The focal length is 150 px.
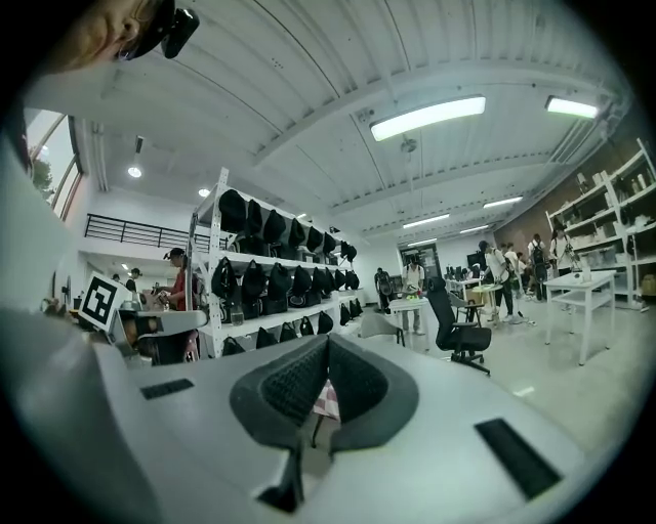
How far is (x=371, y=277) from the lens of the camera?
17.183ft

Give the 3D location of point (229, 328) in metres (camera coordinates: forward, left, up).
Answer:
(0.726, 0.541, -0.379)

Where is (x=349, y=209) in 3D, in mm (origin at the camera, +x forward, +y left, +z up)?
(3057, -445, 1032)

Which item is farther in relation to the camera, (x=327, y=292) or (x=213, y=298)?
(x=327, y=292)

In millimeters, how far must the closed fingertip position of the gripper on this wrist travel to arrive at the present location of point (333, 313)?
2256

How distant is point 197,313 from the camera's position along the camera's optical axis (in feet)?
0.602

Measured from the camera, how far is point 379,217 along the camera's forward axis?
12.961ft

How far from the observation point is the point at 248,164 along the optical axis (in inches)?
64.82

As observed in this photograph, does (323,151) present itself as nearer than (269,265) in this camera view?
No

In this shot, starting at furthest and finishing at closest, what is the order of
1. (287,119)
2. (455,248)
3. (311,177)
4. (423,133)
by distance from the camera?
1. (455,248)
2. (311,177)
3. (423,133)
4. (287,119)

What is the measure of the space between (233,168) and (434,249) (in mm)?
5579

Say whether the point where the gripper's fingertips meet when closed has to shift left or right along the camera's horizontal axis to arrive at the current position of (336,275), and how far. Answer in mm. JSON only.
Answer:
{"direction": "right", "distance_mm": 116}

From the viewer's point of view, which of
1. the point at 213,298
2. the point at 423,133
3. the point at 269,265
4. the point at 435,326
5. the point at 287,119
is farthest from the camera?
the point at 435,326

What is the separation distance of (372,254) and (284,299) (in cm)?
442.4

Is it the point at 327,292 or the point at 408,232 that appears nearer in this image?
the point at 327,292

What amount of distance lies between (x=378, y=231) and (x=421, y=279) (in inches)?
91.35

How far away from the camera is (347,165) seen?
6.737 feet

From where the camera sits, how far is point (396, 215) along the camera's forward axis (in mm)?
3879

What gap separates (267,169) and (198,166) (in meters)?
1.065

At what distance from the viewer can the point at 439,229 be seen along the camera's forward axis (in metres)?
4.233

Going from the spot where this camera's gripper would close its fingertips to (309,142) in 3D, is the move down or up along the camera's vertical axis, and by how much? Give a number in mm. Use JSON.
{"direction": "up", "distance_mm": 1464}

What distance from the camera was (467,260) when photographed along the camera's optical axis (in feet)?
12.822

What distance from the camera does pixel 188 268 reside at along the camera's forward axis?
3.145ft

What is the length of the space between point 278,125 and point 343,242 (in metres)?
1.612

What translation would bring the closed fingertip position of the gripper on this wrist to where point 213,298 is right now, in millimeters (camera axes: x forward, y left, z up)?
(560, 568, -144)

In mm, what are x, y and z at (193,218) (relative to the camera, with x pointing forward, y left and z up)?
(1054, 1149, 352)

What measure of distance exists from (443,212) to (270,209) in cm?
462.2
